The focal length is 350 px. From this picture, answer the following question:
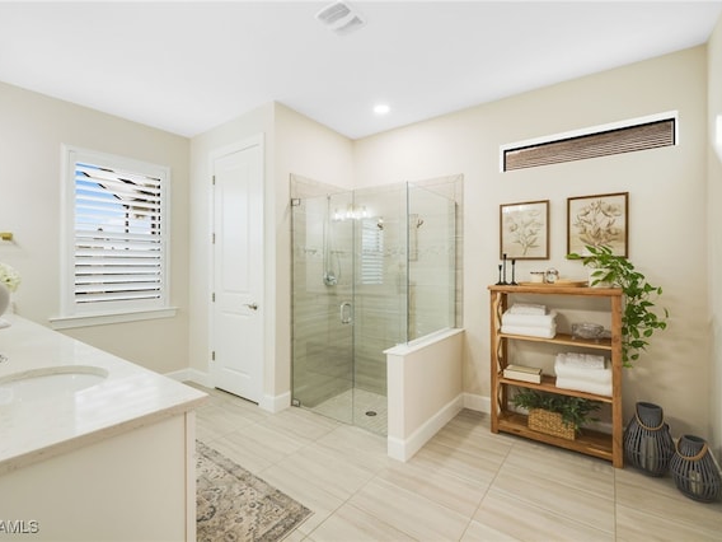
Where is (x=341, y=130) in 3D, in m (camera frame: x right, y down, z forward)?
(-0.21, -1.51, 3.71)

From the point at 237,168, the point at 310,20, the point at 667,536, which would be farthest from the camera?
the point at 237,168

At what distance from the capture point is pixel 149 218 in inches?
141

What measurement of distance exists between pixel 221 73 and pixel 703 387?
159 inches

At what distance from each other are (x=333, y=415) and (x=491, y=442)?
1.28 metres

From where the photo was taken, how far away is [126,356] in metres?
3.41

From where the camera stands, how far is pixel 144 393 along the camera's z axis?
102 cm

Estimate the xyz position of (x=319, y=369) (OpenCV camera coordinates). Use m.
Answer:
(-0.39, 0.93, 3.26)

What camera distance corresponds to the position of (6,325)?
1168 mm

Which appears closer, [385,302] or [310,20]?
[310,20]

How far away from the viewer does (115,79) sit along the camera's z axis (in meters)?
2.70

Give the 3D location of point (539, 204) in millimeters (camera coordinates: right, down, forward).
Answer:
(1454, -545, 2840)

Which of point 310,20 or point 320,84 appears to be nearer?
point 310,20

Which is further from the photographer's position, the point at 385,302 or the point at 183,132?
the point at 183,132

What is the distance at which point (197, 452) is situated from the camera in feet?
7.77

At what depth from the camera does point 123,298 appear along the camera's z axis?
3.39m

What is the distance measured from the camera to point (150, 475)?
934mm

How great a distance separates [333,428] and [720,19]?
3.66 meters

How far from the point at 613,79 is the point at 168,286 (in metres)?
4.43

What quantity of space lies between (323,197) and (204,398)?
2.42 m

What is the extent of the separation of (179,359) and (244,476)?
7.07ft

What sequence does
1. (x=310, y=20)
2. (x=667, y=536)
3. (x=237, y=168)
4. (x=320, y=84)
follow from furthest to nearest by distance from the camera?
(x=237, y=168)
(x=320, y=84)
(x=310, y=20)
(x=667, y=536)

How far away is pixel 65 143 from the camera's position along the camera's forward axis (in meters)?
3.01
